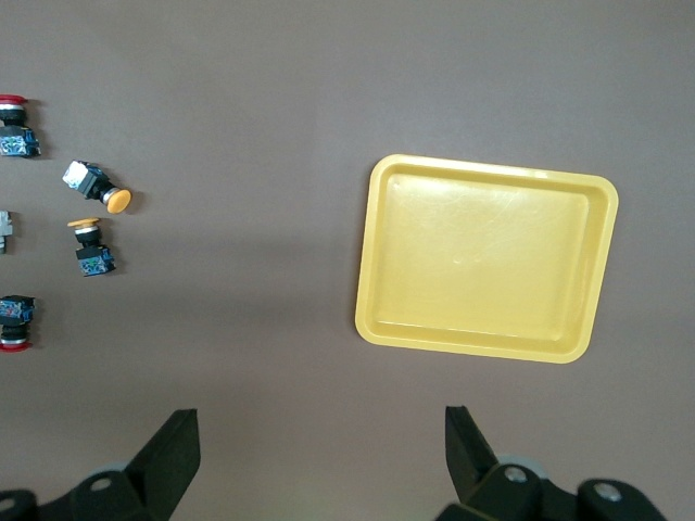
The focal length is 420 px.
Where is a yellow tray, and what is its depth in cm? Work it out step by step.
Pixel: (483, 255)
Endpoints: (364, 246), (603, 272)
Size in pixels = sqrt((603 - 364)^2 + (272 - 246)^2) = 240 px
Actual size ≈ 33.2 cm
Depth = focal length * actual size / size in pixels = 420 * 33.2 / 240 = 58.1 cm
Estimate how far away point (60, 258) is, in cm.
61.0
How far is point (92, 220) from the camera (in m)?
0.58
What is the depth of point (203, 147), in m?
0.58
